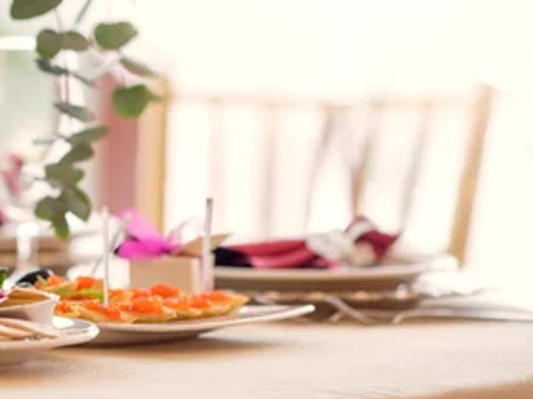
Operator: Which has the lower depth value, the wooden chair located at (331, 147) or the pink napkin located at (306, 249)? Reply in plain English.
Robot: The pink napkin is closest.
